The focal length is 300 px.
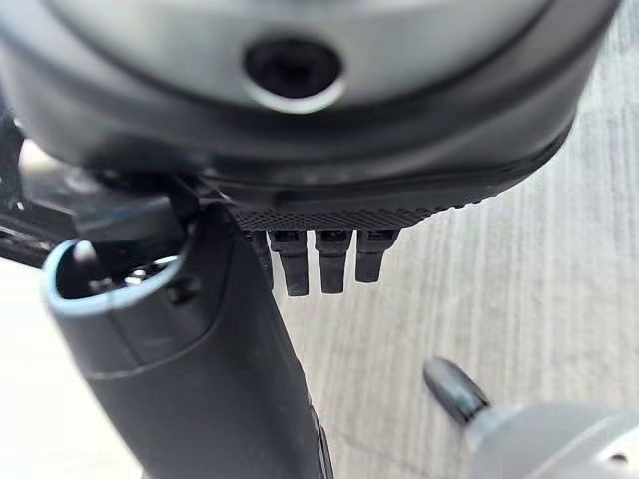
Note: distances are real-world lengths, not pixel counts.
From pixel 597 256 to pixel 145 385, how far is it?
2.220 feet

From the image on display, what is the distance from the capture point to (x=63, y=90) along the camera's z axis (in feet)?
0.141

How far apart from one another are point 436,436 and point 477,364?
0.454 feet

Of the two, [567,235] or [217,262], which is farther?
[567,235]

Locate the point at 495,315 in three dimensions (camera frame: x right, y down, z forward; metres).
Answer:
(0.314, 0.115, 0.533)

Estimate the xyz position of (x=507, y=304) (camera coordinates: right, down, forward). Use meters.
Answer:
(0.335, 0.095, 0.532)

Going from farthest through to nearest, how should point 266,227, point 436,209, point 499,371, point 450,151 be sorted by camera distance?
point 499,371 > point 266,227 > point 436,209 > point 450,151

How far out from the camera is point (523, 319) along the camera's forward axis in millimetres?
514

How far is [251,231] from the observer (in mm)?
120

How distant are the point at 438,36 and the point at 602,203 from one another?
697 mm

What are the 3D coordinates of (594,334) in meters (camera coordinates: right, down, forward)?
(0.430, 0.130, 0.465)

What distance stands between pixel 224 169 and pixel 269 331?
0.114 feet

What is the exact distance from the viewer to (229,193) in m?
0.061

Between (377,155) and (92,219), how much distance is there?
51mm

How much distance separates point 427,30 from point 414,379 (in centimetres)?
60.0

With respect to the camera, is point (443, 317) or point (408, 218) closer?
point (408, 218)

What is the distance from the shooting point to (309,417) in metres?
0.085

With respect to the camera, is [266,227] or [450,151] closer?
[450,151]

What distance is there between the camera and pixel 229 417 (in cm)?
6.0

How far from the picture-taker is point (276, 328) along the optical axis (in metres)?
0.069

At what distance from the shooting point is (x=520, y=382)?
0.481 meters

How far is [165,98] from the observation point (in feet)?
0.149

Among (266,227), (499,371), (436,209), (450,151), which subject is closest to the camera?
(450,151)
